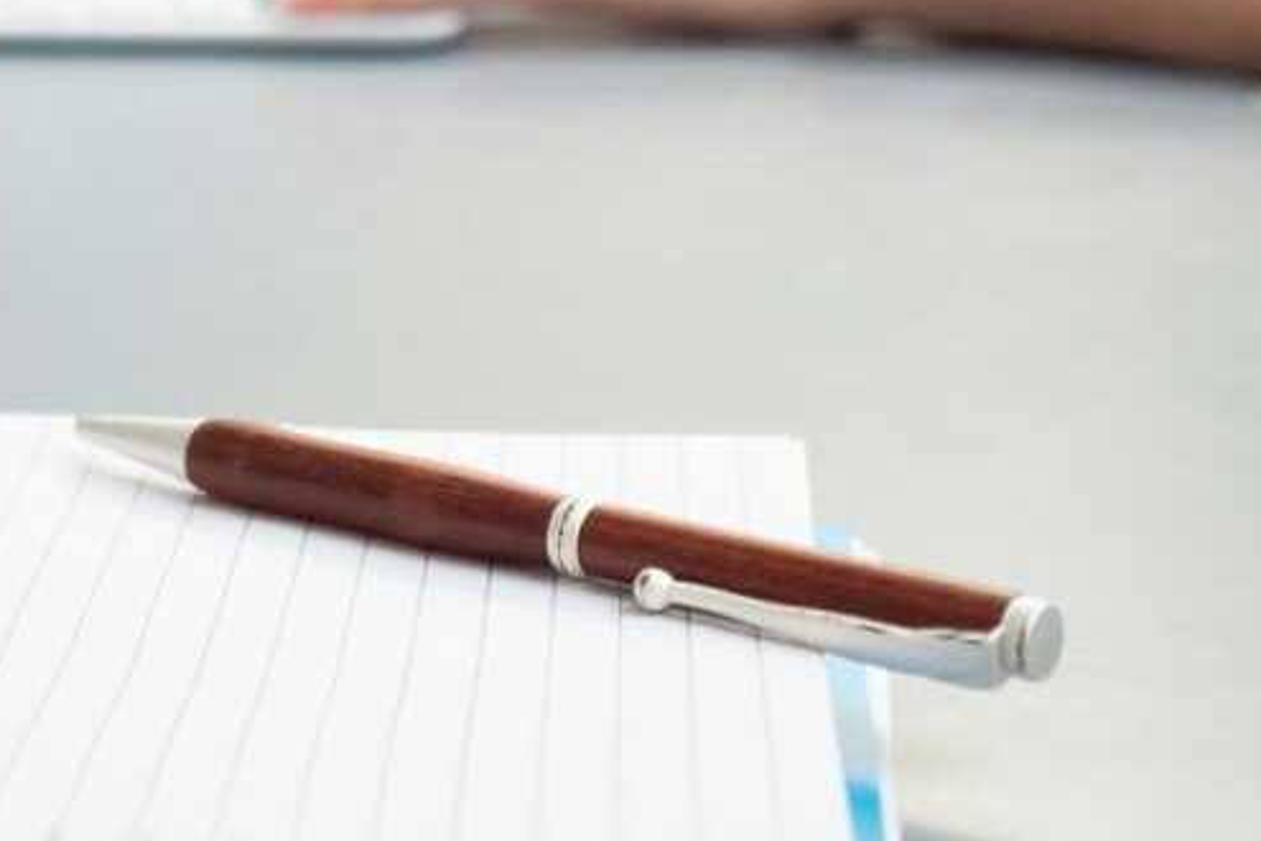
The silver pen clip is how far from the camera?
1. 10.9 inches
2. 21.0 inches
2.
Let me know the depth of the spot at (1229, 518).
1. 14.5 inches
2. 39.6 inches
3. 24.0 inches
3.
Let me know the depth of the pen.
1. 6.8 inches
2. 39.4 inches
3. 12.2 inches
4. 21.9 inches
4.
